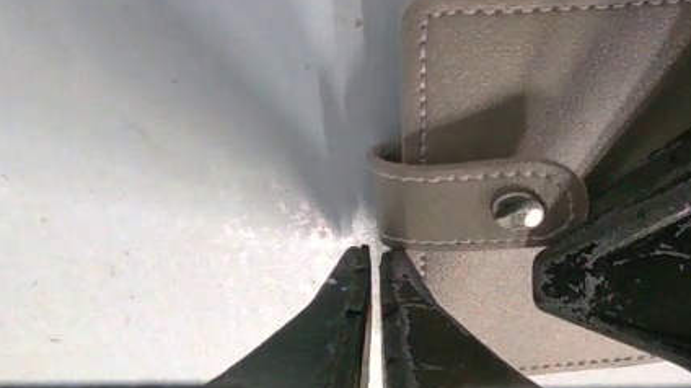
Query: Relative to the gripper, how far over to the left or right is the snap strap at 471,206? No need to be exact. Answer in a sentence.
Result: Measured left/right from the fingertips, the snap strap at 471,206 sits 2 cm to the right.
